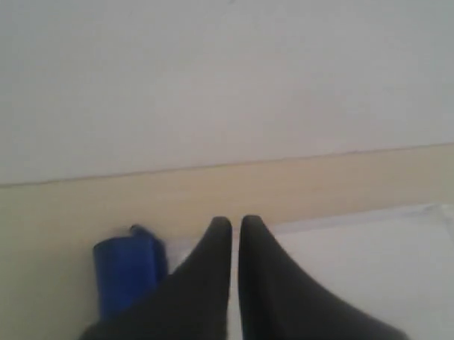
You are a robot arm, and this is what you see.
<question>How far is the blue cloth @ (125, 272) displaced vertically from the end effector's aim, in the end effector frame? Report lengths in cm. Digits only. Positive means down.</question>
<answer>18.5</answer>
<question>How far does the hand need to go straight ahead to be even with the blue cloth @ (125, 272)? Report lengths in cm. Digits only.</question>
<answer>23.9</answer>
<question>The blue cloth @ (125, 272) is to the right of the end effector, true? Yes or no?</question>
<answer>No</answer>
